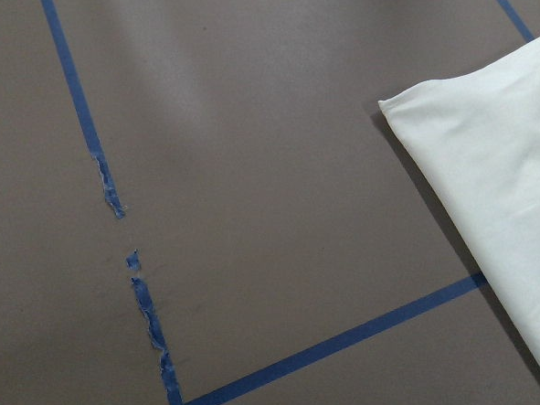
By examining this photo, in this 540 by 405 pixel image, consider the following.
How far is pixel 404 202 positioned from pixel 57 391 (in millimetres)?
280

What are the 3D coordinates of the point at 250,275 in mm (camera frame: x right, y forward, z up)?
(-14, 308, -53)

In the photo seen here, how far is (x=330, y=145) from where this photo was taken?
345 mm

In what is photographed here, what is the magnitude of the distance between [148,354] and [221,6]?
0.982 feet

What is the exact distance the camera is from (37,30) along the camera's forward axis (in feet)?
1.200

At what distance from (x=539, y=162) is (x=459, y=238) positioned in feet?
0.329

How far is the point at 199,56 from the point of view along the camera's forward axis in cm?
36.7

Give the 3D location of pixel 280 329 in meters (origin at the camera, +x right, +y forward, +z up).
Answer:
(0.007, 0.297, -0.089)

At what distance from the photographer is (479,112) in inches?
14.26

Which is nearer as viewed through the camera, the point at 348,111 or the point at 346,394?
the point at 346,394

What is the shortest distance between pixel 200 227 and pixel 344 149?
13.0 centimetres

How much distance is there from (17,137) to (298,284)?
0.247 m

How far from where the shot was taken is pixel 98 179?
0.325 meters

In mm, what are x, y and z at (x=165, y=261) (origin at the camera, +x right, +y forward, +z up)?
(-76, 308, -42)

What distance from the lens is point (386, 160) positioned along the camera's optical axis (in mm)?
344

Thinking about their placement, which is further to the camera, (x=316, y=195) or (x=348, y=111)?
(x=348, y=111)

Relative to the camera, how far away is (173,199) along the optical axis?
32.4 cm

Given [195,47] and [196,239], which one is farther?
[195,47]

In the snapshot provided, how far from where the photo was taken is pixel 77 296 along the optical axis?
0.296 m

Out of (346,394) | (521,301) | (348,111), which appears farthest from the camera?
(348,111)

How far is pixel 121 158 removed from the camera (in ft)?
1.089

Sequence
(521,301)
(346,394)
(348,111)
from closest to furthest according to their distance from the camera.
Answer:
(346,394), (521,301), (348,111)

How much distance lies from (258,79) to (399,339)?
234mm
